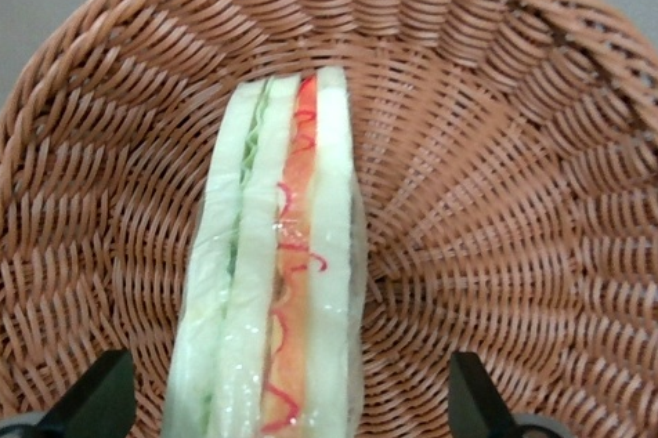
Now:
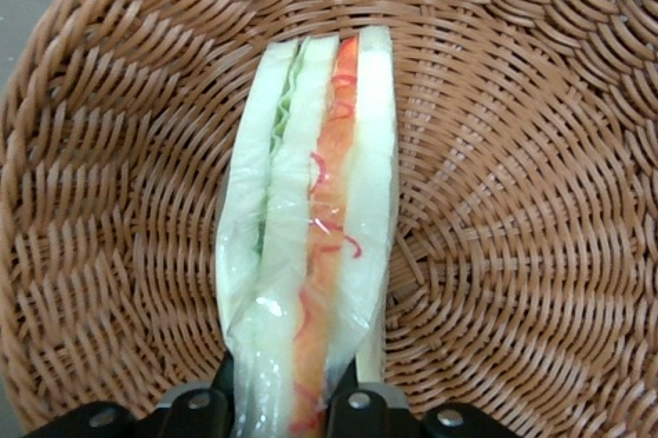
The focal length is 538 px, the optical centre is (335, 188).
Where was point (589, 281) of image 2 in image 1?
[533, 297]
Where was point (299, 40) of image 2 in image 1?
[265, 80]
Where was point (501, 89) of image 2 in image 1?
[448, 123]
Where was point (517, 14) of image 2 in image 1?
[462, 57]
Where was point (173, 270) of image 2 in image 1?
[150, 291]
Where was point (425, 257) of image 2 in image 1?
[382, 278]
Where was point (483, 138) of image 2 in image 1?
[433, 168]
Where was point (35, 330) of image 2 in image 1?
[18, 351]
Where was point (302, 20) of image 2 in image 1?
[268, 61]
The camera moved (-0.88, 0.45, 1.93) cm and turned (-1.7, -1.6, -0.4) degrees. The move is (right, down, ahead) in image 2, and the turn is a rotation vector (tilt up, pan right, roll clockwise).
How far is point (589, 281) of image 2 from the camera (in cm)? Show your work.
In image 1: (533, 297)
Lens distortion: small
Corrected for the turn = (533, 297) rotated by (1.7, 1.6, 0.4) degrees = (548, 283)
Disparity in x = 548 - 589 = -41 px
Pixels from centre = 548 - 335 = 213 px
Depth = (focal length * move right - pixels from centre * move ahead) / disparity = (538 * (-0.88) - 213 * 1.93) / (-41) = (-473.44 - 411.09) / (-41) = -884.53 / (-41) = 21.6 cm
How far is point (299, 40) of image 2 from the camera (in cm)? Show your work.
In image 1: (265, 80)
Lens distortion: small
Corrected for the turn = (265, 80) rotated by (1.7, 1.6, 0.4) degrees = (281, 63)
Disparity in y = 63 - 40 = 23 px
Pixels from centre = 63 - 188 = -125 px
Depth = (focal length * move down - pixels from centre * move ahead) / disparity = (538 * 0.45 - (-125) * 1.93) / 23 = (242.1 - (-241.25)) / 23 = 483.35 / 23 = 21.0 cm
